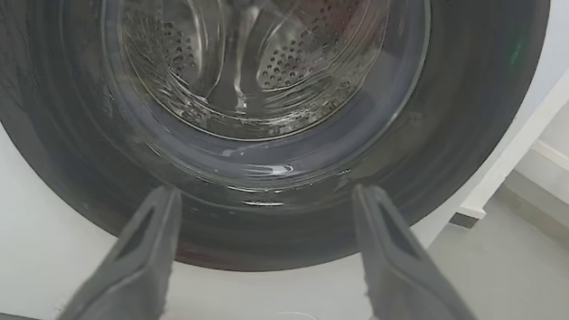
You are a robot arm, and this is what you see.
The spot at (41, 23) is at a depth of 37 cm.
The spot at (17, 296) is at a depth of 56 cm.
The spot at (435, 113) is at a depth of 45 cm.
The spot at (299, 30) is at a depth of 46 cm.
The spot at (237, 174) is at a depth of 51 cm.
